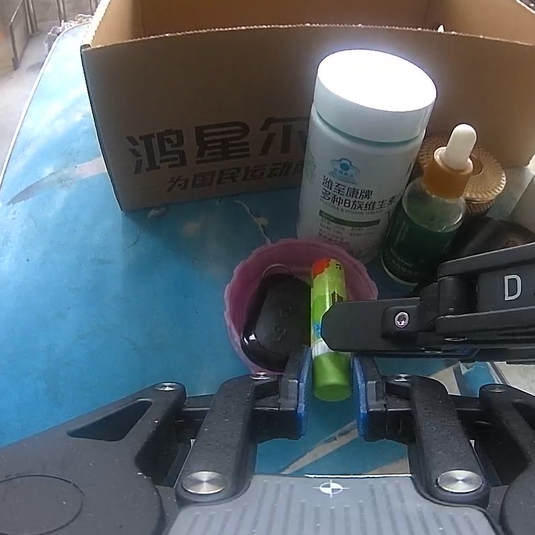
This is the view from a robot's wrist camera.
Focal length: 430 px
A card covers exactly one half of the image, left or right. Which half must it be if the white lid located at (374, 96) is hidden?
[A] right
[B] left
Answer: A
If each object's y is its pixel distance from the top edge of the image, which is nearer zero, the green cylindrical glue-stick-like tube or the white lid?
[A] the white lid
[B] the green cylindrical glue-stick-like tube
Answer: A
If I pad the canvas so the white lid ends up centred, which side needs no padding, left or right?
[A] right
[B] left
Answer: B
